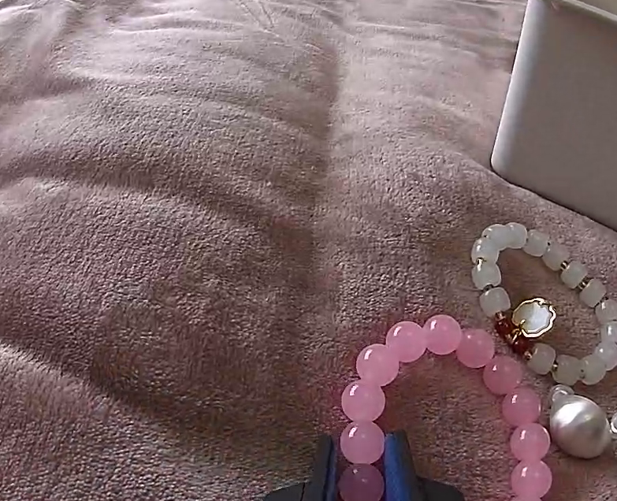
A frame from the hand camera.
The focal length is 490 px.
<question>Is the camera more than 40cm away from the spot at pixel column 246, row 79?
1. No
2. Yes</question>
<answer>1</answer>
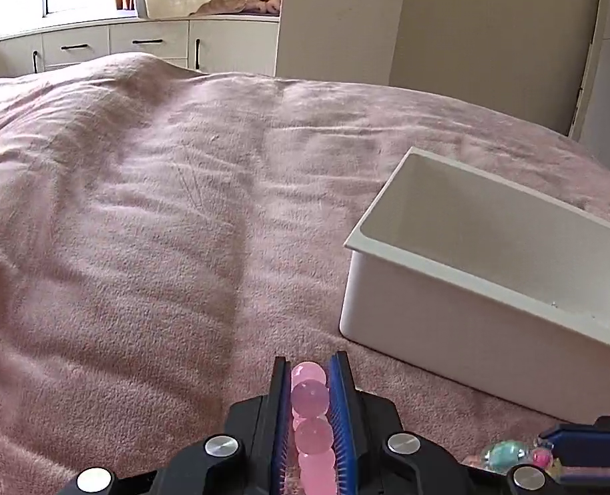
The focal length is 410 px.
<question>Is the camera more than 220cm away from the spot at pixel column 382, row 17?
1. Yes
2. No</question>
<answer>2</answer>
